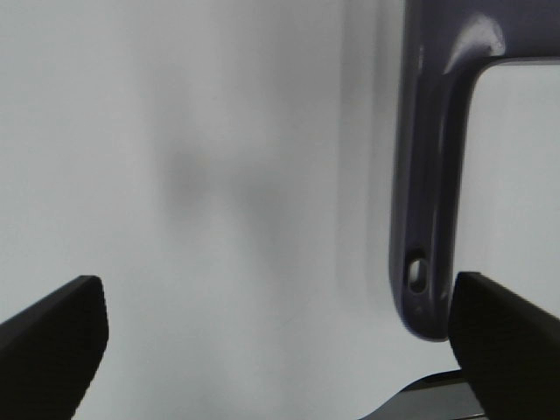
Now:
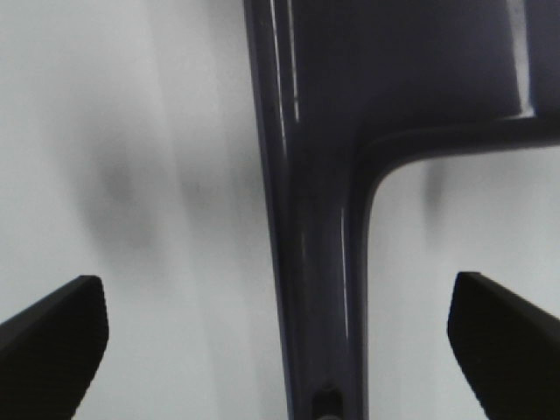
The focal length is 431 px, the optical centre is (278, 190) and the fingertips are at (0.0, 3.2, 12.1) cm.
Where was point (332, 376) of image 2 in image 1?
[420, 238]
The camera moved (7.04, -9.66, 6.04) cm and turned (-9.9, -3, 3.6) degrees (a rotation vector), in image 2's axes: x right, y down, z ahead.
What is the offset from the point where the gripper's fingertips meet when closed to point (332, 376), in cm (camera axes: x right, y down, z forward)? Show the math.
Match in image 1: (420, 238)
Lens distortion: small
With the camera's turn undone = (420, 238) rotated by (9.9, 3, -3.6) degrees = (446, 154)
Parallax in y = 154 − 376 = -222 px
Pixels from centre = 154 − 190 = -36 px
Depth = (focal length × move down − pixels from centre × move ahead) / parallax = (431 × (-9.66) − (-36) × 6.04) / (-222) = (-4163.46 − (-217.44)) / (-222) = -3946.02 / (-222) = 17.8 cm
Right of the camera = (x − centre x) × depth / focal length = (332 − 278) × 17.8 / 431 = 2.2 cm
Down from the camera = (y − centre y) × depth / focal length = (376 − 190) × 17.8 / 431 = 7.7 cm
From the fingertips = (right, down, depth) − fingertips = (2.2, 7.7, 17.8) − (0.0, 3.2, 12.1) = (2.2, 4.5, 5.7) cm
Is that point where the fingertips would close? no
